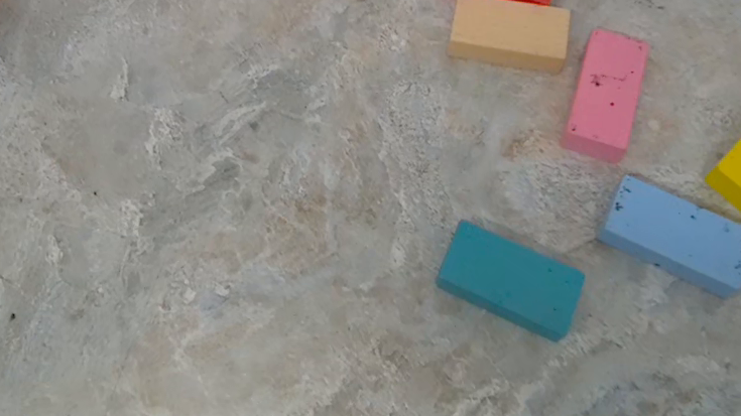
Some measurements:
Looking at this picture, how long is the blue block located at (493, 270)? Write numbers in words.
Answer: six centimetres
gripper aperture needed for the blue block located at (493, 270)? Write numbers in words.
Answer: three centimetres
What depth does the camera see the blue block located at (493, 270) at? Write numbers in words.
Answer: thirty-one centimetres
How far off is the pink block located at (614, 55) from whoever took this picture? Write numbers in words.
Answer: thirty-four centimetres
